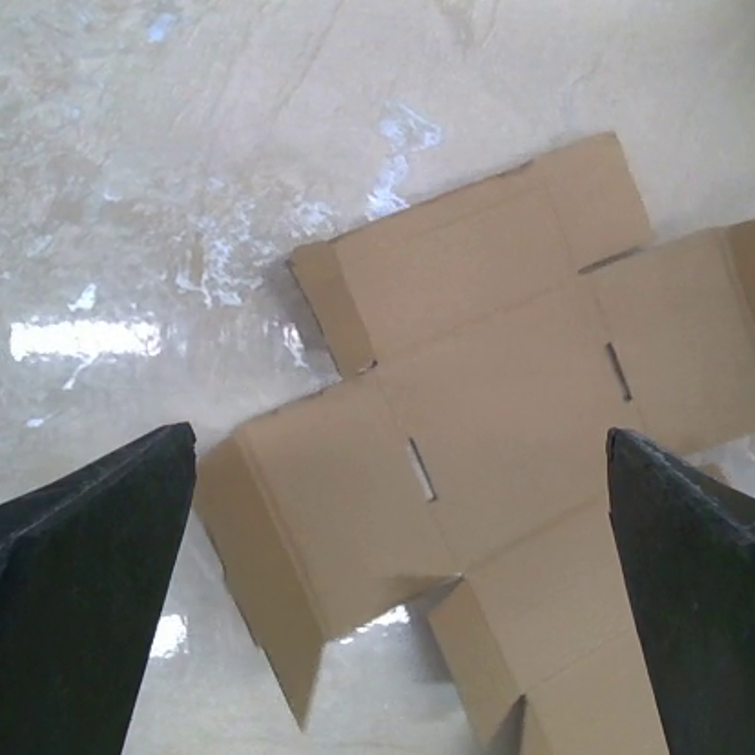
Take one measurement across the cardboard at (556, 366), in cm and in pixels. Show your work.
Physical span: about 24.8 cm
Edge pixels: (458, 689), (621, 155)
Span in the image = sqrt((621 - 458)^2 + (689 - 155)^2) = 558 px
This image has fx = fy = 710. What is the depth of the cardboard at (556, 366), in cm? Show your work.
Depth = focal length * physical span / span in the image = 710 * 24.8 / 558 = 31.6 cm
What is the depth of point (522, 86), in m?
0.341
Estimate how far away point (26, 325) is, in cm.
27.6
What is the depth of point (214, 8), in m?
0.303
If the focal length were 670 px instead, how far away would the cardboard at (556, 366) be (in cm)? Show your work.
Depth = focal length * physical span / span in the image = 670 * 24.8 / 558 = 29.8 cm
